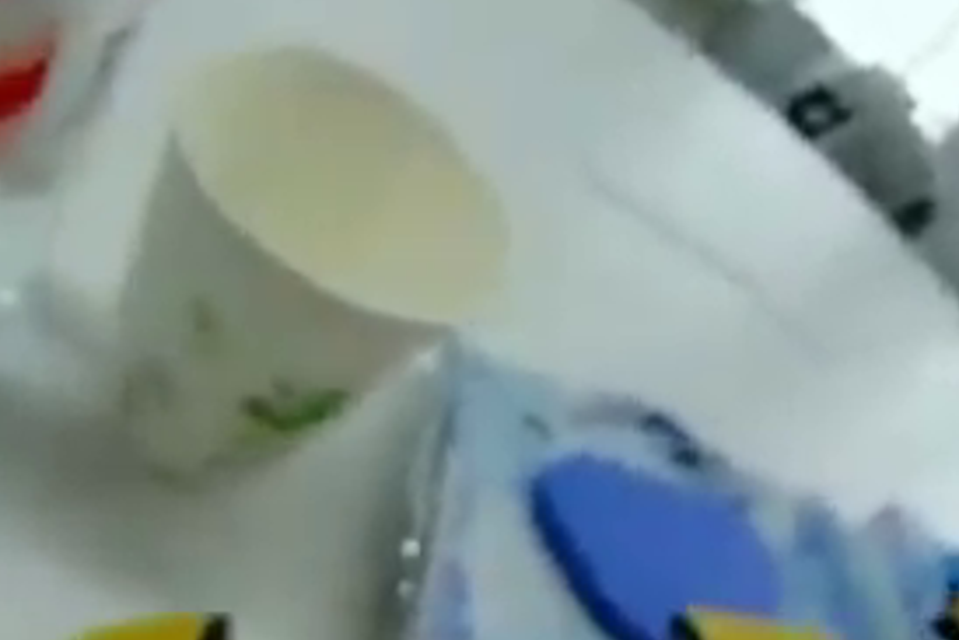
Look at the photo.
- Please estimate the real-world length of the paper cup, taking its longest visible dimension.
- 0.080 metres
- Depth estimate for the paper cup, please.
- 0.119 metres
